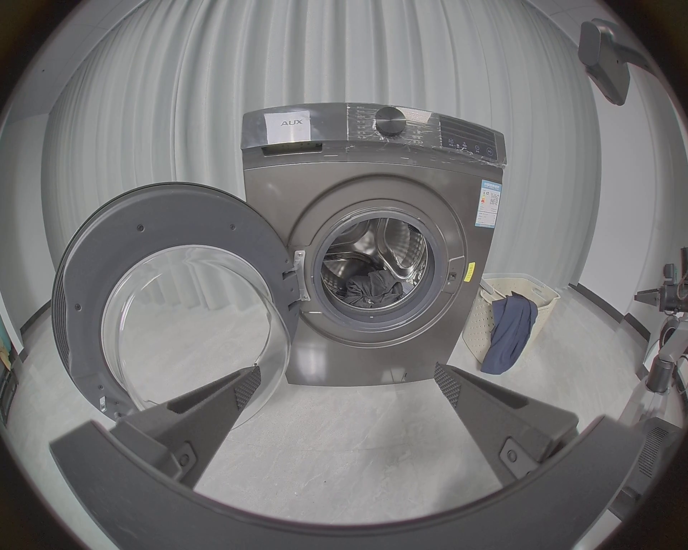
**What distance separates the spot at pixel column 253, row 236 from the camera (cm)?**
approx. 28.5 cm

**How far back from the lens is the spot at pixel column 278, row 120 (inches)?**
approx. 11.1 in

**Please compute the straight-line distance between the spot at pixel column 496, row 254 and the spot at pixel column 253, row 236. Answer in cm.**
approx. 137.5 cm

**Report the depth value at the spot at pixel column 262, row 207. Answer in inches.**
approx. 14.2 in

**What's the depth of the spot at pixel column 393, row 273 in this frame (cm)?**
approx. 75.5 cm

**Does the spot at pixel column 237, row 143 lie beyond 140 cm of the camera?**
nope

